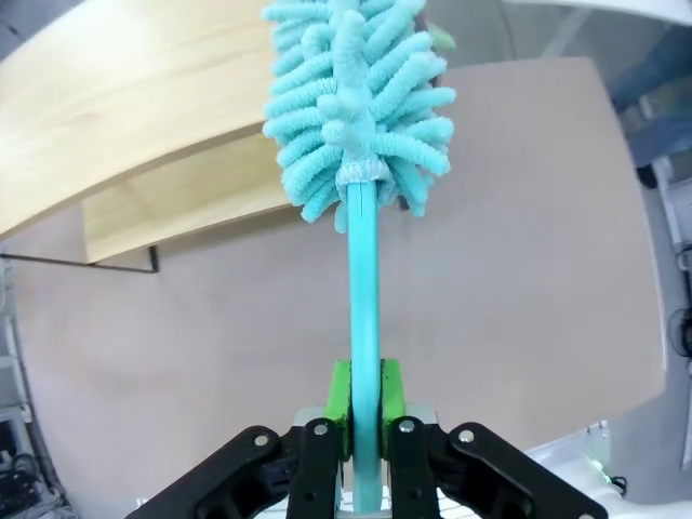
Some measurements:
How far apart are the spot at (x=227, y=68) and the spot at (x=395, y=176) in real space, point to point (inches)?

5.8

Please tell me the depth of the spot at (x=36, y=70) as seen from the camera. [inches]

9.4

Which of these two is further from the camera: the spot at (x=627, y=442), the spot at (x=556, y=311)?

spot at (x=627, y=442)

How far are the spot at (x=36, y=70) and the spot at (x=556, y=311) from each other (inches)?

27.3

What's the 3D distance the spot at (x=332, y=93) to the spot at (x=559, y=481) (inches)?

5.5

the spot at (x=395, y=176) or the spot at (x=559, y=481) nearer to camera

spot at (x=559, y=481)

Does the spot at (x=227, y=68) lie farther from the camera than the spot at (x=332, y=93)?

yep

